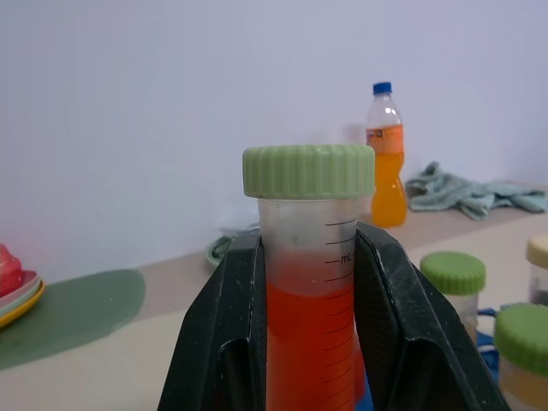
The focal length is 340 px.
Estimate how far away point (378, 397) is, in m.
0.07
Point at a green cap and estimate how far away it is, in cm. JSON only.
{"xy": [314, 171], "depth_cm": 7.5}
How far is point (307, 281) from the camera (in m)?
0.09
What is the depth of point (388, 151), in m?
0.57
